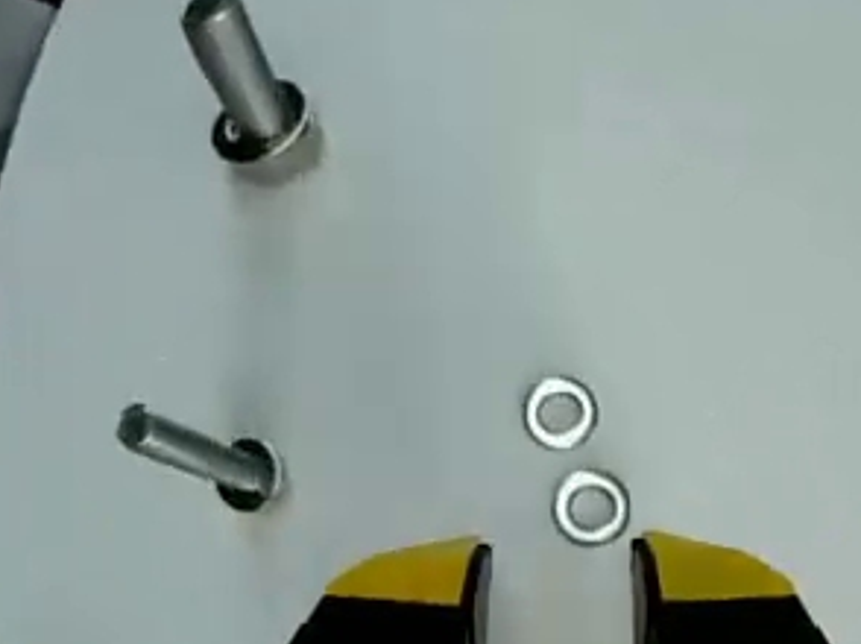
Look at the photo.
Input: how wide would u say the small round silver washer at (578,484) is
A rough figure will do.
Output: 2 centimetres
